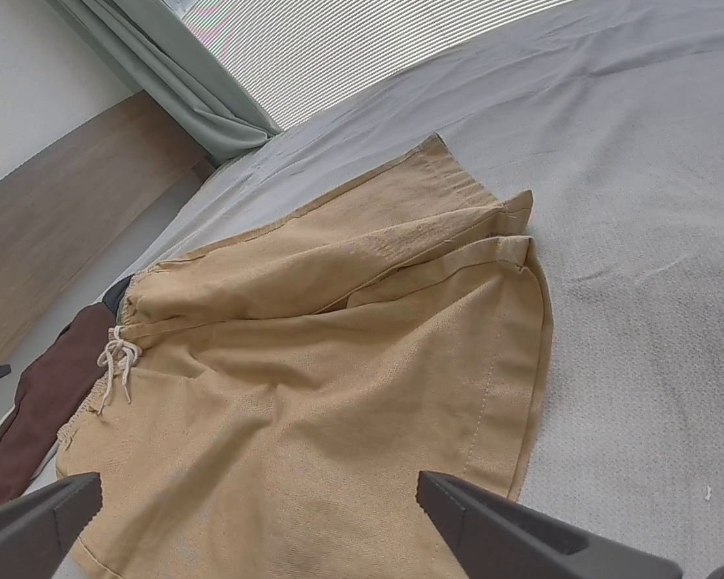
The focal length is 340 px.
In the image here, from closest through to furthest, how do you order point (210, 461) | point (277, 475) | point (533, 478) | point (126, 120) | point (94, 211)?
point (533, 478), point (277, 475), point (210, 461), point (94, 211), point (126, 120)

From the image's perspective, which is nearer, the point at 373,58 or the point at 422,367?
the point at 422,367

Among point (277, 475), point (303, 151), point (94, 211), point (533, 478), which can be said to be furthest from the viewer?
point (94, 211)

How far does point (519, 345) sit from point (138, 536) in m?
0.237

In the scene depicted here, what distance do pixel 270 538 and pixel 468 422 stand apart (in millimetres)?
102

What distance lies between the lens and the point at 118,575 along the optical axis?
0.128 metres

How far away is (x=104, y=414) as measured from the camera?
0.923 ft

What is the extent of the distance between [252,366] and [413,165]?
0.265 m

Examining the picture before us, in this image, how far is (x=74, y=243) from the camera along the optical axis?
776 millimetres

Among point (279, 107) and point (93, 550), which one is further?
point (279, 107)

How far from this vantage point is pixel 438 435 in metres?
0.142

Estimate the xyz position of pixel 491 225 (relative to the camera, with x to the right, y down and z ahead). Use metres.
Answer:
(0.073, -0.035, 0.193)

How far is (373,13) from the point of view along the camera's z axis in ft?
3.034

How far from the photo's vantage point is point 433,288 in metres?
0.197

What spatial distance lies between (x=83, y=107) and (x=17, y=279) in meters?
0.701

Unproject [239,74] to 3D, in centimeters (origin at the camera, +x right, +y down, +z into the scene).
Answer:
(-40.1, -80.7, 108.0)

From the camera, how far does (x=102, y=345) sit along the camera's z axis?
399 millimetres

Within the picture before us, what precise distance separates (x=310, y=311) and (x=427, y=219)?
9.7 centimetres

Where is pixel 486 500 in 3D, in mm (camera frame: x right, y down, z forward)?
(32, 48, 72)

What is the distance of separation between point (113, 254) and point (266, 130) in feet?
2.365

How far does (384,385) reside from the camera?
157 mm

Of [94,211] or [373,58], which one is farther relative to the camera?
[373,58]

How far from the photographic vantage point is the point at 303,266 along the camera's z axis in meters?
0.226
